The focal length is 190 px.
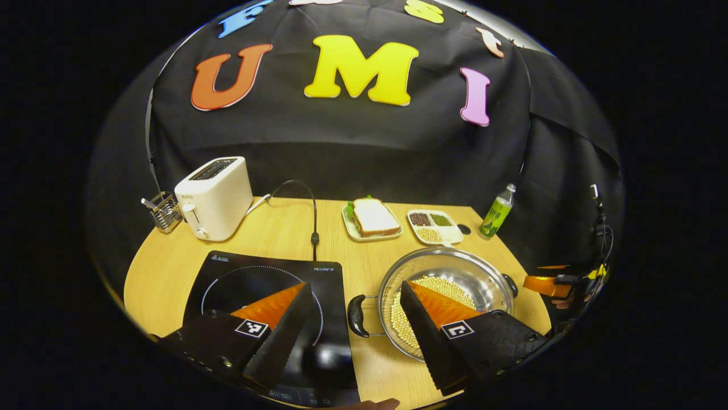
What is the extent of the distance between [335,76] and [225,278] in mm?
680

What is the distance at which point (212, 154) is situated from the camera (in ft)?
1.58

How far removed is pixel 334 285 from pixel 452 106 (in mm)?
779

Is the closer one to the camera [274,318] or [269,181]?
[274,318]

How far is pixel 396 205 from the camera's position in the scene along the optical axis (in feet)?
2.02

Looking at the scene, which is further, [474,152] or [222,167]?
[474,152]

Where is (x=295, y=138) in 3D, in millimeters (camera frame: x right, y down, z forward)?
(-226, -265, 542)

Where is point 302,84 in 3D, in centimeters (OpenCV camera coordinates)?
(-19.5, -45.5, 44.1)

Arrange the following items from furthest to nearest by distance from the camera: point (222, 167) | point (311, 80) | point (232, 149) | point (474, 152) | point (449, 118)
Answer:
point (474, 152), point (449, 118), point (232, 149), point (311, 80), point (222, 167)

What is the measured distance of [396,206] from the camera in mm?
608

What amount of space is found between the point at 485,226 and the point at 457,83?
0.64 m

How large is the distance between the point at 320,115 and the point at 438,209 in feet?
1.84

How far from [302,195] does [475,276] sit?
62.7 centimetres

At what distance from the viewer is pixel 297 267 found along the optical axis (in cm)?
28.5

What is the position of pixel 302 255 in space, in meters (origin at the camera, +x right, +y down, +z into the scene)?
(-0.132, 0.120, 0.374)

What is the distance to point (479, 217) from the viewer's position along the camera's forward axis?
62.3cm

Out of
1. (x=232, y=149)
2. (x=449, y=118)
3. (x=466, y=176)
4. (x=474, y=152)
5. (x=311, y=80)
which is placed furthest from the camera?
(x=466, y=176)

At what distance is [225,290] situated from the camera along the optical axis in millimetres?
201

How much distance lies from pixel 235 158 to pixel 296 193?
28.4cm

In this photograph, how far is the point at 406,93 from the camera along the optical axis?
1.684ft

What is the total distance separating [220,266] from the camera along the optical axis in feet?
0.78

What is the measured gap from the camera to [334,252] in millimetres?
400

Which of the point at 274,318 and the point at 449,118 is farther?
the point at 449,118
